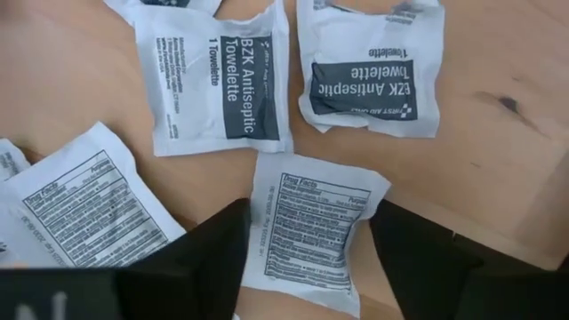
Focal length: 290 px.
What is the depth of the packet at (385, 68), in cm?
9.7
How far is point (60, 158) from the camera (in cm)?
10.2
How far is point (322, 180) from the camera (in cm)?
10.9
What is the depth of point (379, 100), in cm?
9.8
